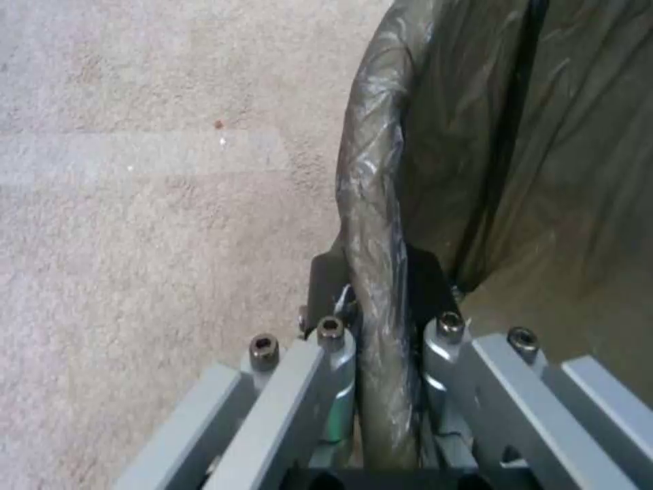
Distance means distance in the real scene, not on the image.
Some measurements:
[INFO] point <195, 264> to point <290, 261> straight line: 73 mm
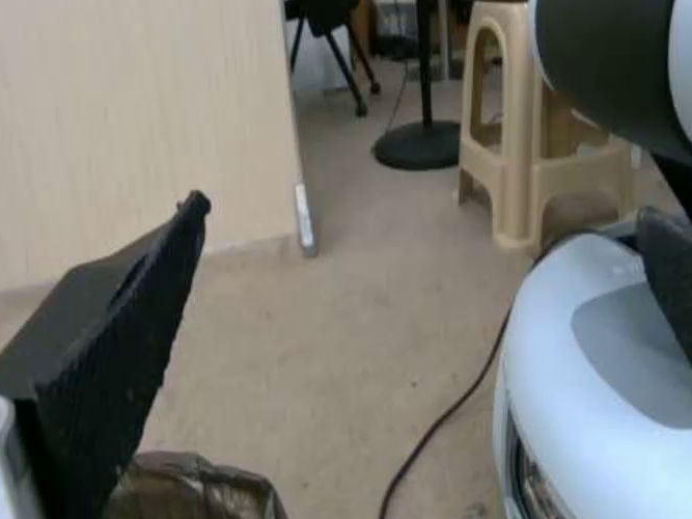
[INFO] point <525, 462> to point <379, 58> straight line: 3047 mm
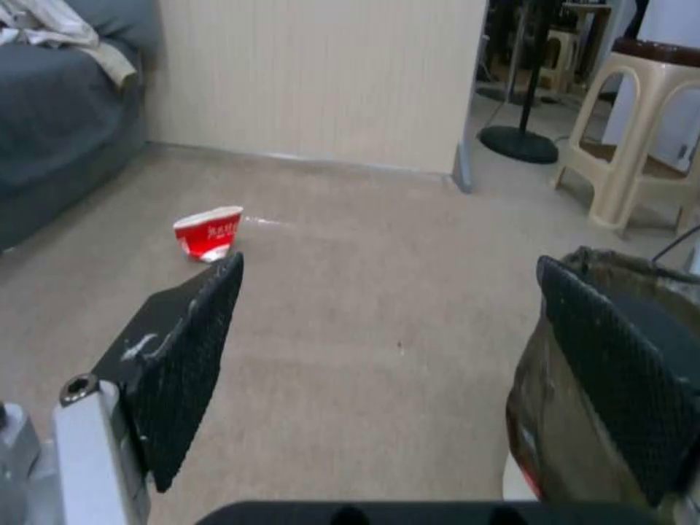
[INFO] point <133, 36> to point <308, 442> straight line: 1077 mm
